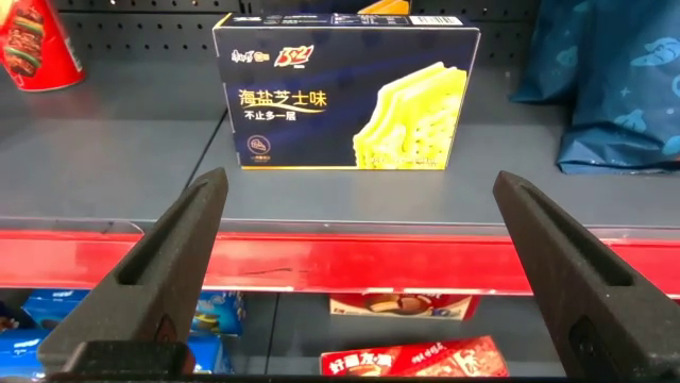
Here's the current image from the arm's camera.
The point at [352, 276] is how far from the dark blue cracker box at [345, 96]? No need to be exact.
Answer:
125 millimeters.
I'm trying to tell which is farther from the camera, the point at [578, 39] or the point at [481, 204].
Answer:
The point at [578, 39].
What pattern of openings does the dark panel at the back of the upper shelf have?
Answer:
Rows of small holes
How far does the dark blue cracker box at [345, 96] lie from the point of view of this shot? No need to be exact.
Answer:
239 millimeters.
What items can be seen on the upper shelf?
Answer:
A red container, a dark blue box, blue bags
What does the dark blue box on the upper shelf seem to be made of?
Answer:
It seems to be made of printed cardboard.
